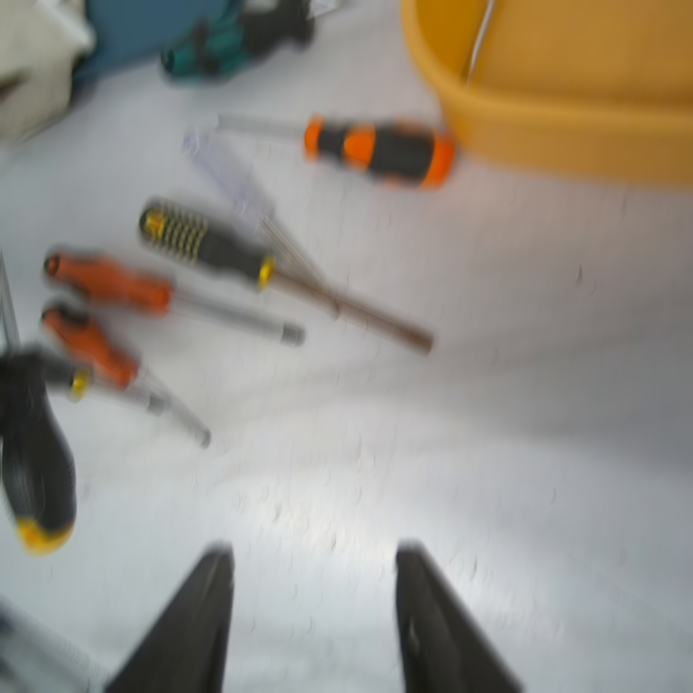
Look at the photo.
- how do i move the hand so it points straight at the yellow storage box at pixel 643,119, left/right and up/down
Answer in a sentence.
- I'd say 0.099 m to the right and 0.093 m up.
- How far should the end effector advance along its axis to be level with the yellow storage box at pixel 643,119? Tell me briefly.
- 0.071 m forward.
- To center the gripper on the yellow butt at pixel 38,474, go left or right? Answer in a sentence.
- That's left.
